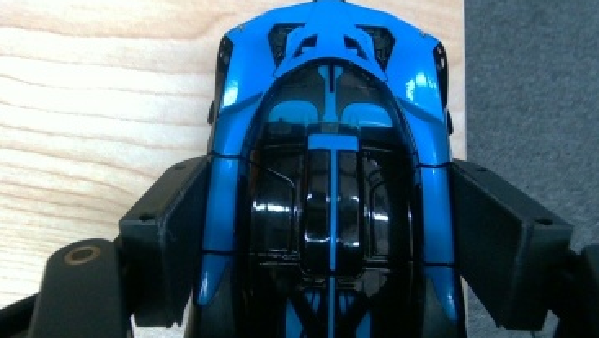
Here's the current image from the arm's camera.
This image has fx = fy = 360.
<question>Is the grey carpet at (545, 67) more distant from the camera than 440 mm?</question>
<answer>yep</answer>
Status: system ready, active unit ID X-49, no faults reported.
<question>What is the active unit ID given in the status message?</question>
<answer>The active unit ID is X-49.</answer>
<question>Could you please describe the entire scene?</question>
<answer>A glossy blue and black model car is seen from above, with a black gripper finger on either side of it. A light wood-grained surface lies beneath and to the left of the car, and a dark grey, carpet-like floor is visible on the right.</answer>
<question>Tell me how far into the scene pixel (426, 304) sits, measured from the camera. (Unit: millimeters)</question>
<answer>76 mm</answer>
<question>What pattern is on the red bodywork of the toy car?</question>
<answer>The bodywork is blue and black, not red.</answer>
<question>How far away from the viewer does pixel (330, 44) sit? (Unit: millimeters)</question>
<answer>90 mm</answer>
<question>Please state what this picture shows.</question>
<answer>The picture shows a blue and black model car positioned between two black gripper fingers.</answer>
